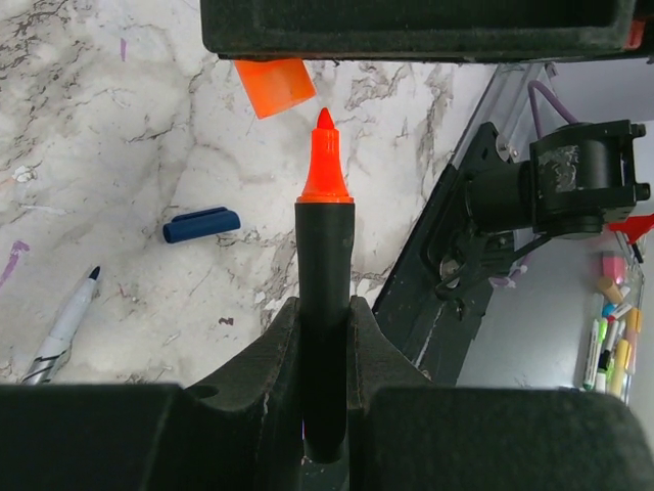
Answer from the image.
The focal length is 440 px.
Tell me if the spot at (508, 362) is beyond 0.3 m from the camera. Reply YES or NO.
Answer:
YES.
Tell me how far into the scene the orange highlighter at (326, 257) sits, measured from the camera. Answer in a sentence.
Answer:
It's about 0.118 m away.
The spot at (182, 301) or the spot at (600, 433), which one's closer? Answer in a sentence.
Answer:
The spot at (600, 433) is nearer the lens.
I'd like the distance from the camera to the spot at (326, 93). Answer in a sentence.
Answer:
The camera is 0.329 m from the spot at (326, 93).
Work out how far the spot at (508, 27) is from the camera's viewpoint. Tell me briefly.
Answer:
Looks like 0.081 m.
